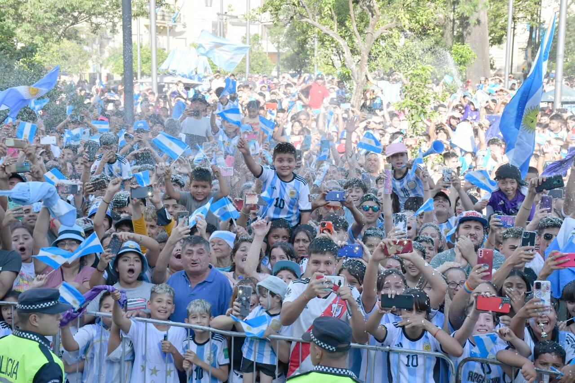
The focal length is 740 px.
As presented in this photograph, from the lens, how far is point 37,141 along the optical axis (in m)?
11.6

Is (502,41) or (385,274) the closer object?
(385,274)

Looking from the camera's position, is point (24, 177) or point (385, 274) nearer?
point (385, 274)

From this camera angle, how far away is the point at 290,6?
20625 mm

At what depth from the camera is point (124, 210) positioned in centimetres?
786

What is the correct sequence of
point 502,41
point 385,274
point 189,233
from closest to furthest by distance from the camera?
point 385,274, point 189,233, point 502,41

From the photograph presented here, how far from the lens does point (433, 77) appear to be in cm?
2378

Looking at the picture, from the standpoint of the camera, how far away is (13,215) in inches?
235

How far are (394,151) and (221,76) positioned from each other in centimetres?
1942

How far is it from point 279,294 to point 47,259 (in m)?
1.90

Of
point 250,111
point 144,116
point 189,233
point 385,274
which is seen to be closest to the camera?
point 385,274

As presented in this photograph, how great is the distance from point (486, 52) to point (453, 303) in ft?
85.9

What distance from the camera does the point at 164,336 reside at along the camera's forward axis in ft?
17.2

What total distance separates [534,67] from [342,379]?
208 inches

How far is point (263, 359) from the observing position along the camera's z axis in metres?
4.98

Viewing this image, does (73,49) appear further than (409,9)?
Yes

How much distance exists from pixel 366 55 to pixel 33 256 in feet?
50.3

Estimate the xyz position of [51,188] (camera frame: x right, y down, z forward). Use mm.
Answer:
(-2031, -27, 6363)

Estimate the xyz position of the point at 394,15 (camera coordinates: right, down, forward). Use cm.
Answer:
(284, -465, 1953)

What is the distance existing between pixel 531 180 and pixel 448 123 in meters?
7.80

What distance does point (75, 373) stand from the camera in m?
5.41

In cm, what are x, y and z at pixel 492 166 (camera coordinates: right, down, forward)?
(290, -35, 1044)

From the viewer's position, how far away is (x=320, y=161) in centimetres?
1077
